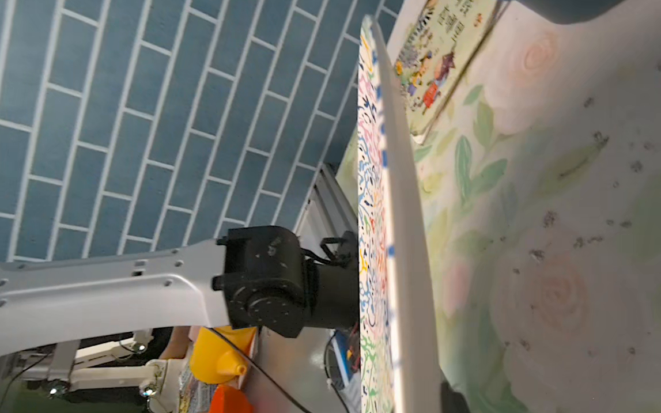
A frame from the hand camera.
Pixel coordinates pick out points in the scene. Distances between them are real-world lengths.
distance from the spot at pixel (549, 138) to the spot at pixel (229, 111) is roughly 50.2 centimeters
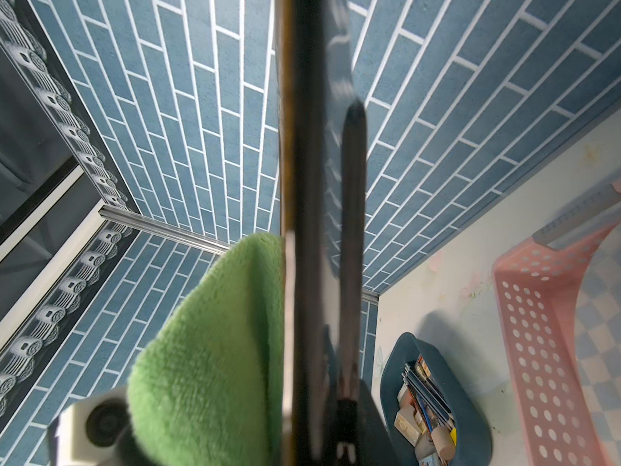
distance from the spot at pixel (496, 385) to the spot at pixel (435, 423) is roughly 12.2 centimeters
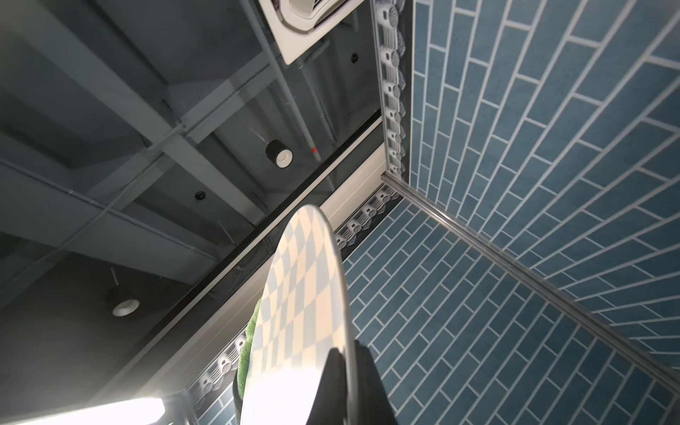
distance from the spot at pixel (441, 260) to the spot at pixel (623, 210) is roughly 42.4 centimeters
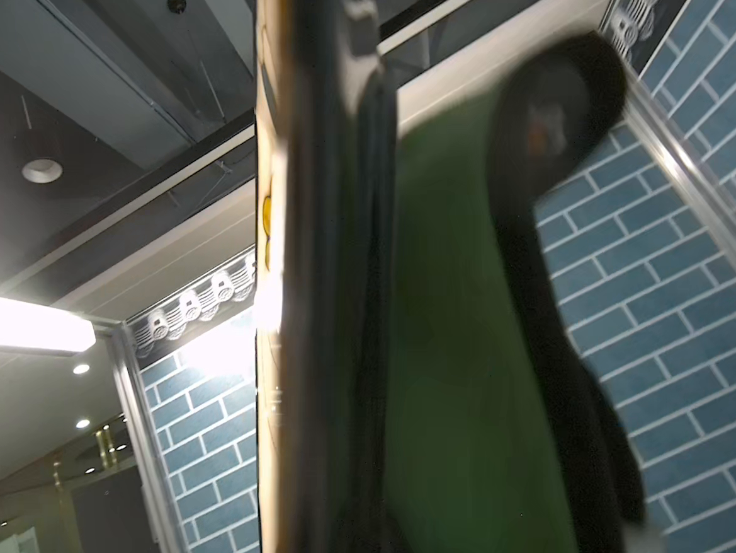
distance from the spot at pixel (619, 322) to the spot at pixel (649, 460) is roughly 18.4 centimeters
